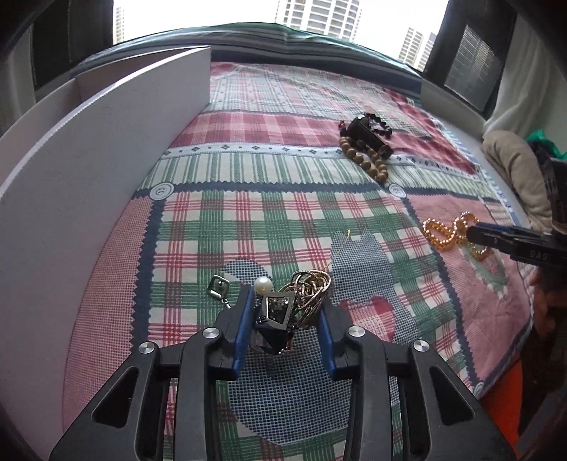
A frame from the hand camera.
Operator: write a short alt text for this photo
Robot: a black robot gripper over a patchwork plaid cloth with pieces of jewelry on it.
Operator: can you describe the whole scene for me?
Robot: a black gripper reaches over a table covered with a patchwork cloth in red, green and blue checks, with beaded and metallic jewelry between its fingers and more lying around. a white box stands on the left and another black gripper comes in from the right near some shiny beads. tall buildings show through the windows at the back.
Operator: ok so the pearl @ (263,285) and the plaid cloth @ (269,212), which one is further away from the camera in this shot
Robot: The plaid cloth
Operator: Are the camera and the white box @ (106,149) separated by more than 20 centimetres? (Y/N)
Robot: N
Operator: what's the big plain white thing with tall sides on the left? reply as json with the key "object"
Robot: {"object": "white box"}
